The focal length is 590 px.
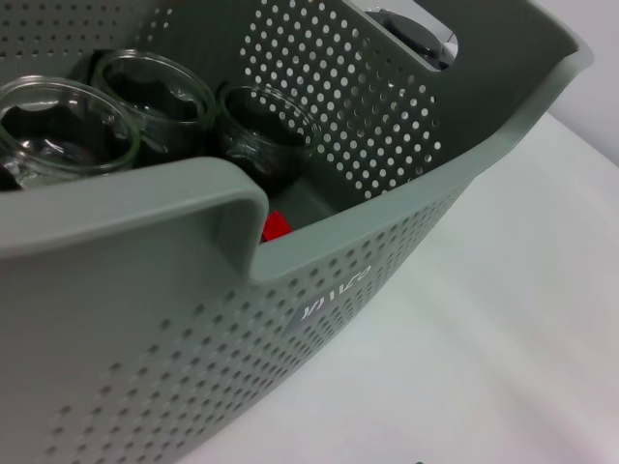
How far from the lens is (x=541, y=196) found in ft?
2.084

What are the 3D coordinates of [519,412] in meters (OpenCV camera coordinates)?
(0.139, 0.113, 0.382)

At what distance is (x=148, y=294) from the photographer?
0.118m

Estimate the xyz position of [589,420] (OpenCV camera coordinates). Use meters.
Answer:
(0.196, 0.126, 0.407)

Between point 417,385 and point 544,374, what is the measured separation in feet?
0.388

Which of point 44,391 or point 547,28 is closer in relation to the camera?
point 44,391

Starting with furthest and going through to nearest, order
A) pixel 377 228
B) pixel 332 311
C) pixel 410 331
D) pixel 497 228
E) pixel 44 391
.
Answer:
pixel 497 228
pixel 410 331
pixel 332 311
pixel 377 228
pixel 44 391

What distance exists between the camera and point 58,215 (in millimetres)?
75

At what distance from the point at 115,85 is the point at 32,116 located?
2.60 inches

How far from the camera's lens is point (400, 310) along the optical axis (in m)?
0.401

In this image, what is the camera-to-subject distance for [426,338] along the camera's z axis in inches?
15.43

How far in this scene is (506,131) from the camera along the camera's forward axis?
26.1cm

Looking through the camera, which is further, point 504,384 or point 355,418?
point 504,384

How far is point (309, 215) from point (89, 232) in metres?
0.354

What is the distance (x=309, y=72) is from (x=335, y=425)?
9.48 inches

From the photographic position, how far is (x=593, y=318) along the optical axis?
0.503 meters

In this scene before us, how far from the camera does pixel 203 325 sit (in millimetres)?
153

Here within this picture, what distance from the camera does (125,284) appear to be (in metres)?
0.108

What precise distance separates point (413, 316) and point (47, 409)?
305 millimetres

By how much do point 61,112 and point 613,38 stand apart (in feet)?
2.435

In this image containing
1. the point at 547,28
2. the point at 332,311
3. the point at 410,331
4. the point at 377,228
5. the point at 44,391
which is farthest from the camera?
the point at 410,331

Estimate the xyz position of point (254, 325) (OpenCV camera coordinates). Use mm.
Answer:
(-15, 28, 182)

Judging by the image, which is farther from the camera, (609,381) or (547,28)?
(609,381)
